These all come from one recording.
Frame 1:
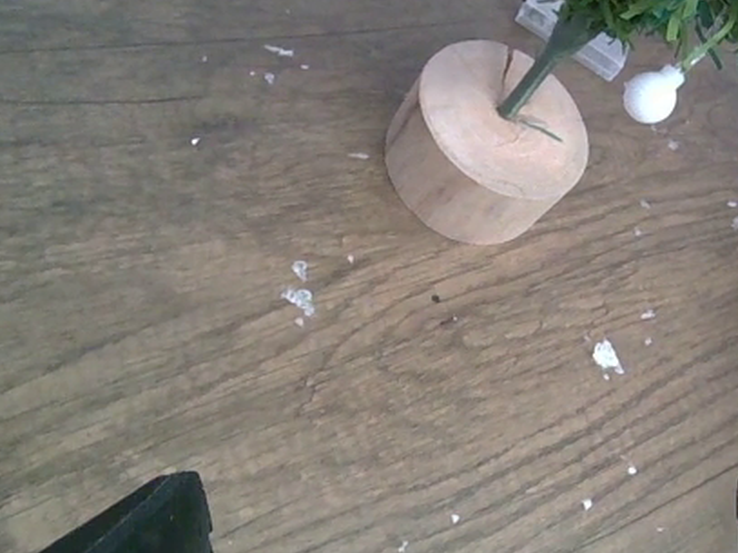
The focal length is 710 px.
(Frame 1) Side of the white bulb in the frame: right.
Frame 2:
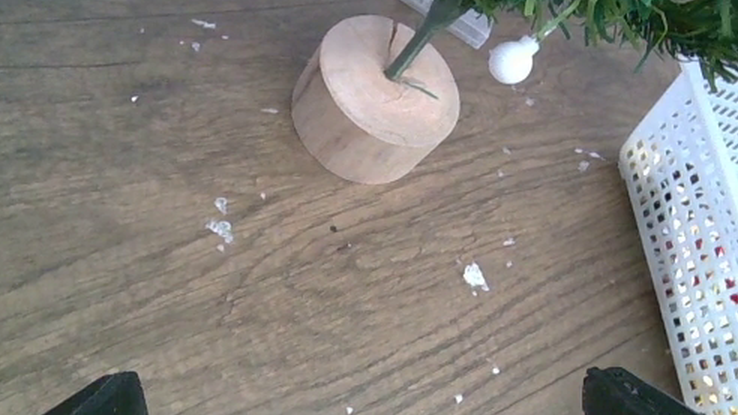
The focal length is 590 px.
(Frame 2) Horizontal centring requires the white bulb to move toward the left.
